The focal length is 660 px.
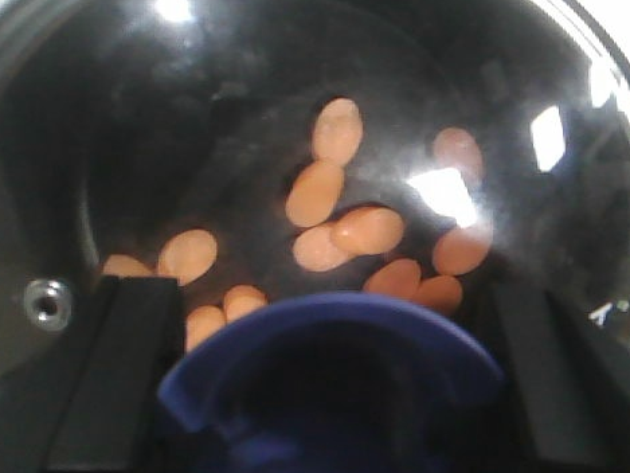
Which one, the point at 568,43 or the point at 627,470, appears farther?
the point at 568,43

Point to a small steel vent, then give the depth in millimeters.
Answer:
(46, 303), 192 millimeters

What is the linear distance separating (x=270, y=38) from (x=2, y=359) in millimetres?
126

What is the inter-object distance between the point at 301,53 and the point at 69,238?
9.8 centimetres

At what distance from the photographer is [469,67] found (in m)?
0.205

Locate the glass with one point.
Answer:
(288,88)

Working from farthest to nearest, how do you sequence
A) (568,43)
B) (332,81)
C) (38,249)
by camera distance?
(332,81) > (38,249) > (568,43)

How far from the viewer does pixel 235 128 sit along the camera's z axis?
23.0 cm

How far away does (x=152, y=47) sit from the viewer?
0.208 metres

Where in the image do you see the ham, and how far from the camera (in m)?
[370,231], 0.239 m

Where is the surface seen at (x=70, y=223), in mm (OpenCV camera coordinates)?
(-79, -4, 215)

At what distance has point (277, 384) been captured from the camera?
0.326ft

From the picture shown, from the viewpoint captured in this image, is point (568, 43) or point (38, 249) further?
point (38, 249)

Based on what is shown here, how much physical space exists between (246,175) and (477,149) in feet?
0.271

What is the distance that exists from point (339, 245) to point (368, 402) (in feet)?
0.466

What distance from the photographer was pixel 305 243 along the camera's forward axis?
0.786 feet

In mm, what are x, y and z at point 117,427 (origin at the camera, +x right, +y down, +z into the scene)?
(-23, 22, 80)

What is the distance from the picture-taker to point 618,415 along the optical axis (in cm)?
8.1

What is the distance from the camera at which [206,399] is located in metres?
0.095

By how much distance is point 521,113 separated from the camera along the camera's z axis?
19.6 cm
